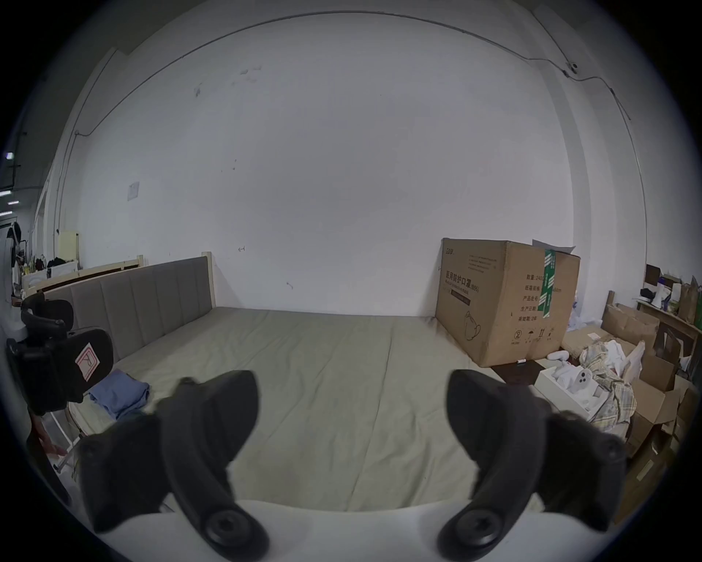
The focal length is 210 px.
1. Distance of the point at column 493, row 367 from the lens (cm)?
65.9 centimetres.
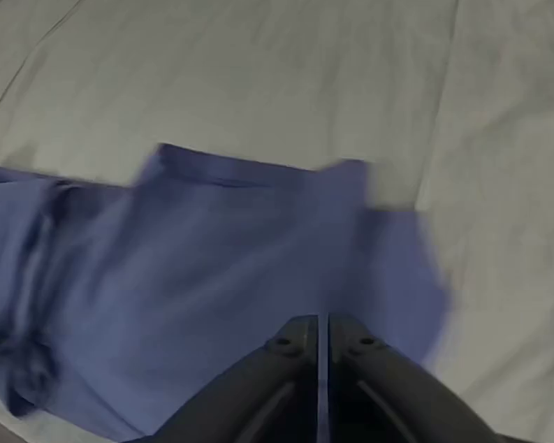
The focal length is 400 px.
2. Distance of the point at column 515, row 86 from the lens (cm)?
23.5 centimetres.
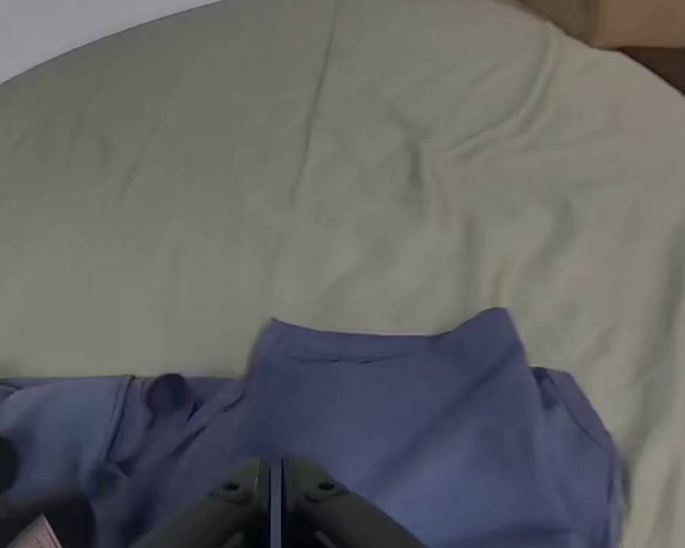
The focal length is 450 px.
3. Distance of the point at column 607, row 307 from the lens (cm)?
26.8 centimetres.
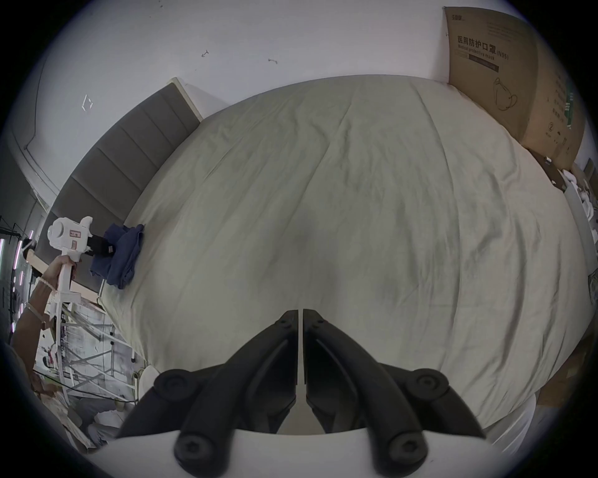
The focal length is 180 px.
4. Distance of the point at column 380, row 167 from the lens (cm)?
24.4 centimetres.
